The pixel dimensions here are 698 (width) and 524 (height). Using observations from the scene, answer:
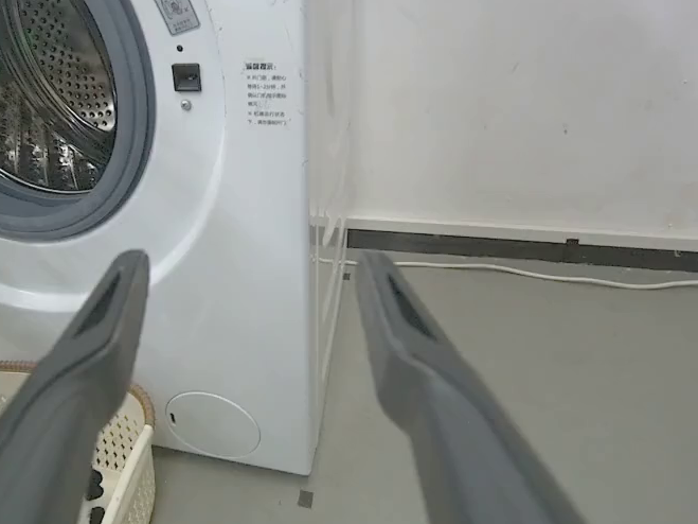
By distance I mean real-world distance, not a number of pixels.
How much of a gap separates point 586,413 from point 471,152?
0.434m

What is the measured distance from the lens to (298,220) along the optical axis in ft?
1.381

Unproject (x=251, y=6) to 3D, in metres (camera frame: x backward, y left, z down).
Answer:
(-0.335, 0.064, -0.171)

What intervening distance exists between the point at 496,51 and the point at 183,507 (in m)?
0.781

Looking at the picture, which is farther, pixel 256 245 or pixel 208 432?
pixel 208 432

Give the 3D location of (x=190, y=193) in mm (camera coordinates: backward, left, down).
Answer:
(-435, 138, -60)

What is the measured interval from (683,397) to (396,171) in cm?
52.4

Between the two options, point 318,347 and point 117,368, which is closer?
point 117,368

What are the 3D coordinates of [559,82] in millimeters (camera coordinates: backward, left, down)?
(-867, -318, -278)

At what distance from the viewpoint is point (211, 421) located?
1.896 feet

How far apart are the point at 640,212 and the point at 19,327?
975 mm

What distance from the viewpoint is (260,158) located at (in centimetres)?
39.3

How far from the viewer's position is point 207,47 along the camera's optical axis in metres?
0.367

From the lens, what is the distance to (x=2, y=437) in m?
0.063

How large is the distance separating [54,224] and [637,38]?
840 mm

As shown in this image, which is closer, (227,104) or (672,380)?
(227,104)

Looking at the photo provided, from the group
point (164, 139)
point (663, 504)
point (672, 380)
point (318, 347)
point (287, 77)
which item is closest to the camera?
point (287, 77)

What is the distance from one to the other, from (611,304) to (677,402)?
205 millimetres

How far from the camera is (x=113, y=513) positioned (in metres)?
0.416

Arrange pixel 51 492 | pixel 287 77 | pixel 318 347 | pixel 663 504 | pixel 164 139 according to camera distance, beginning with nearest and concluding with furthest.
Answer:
pixel 51 492
pixel 287 77
pixel 164 139
pixel 318 347
pixel 663 504

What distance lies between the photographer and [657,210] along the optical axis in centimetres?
97.6

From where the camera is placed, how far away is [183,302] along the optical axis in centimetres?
48.3

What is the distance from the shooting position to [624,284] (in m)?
0.995
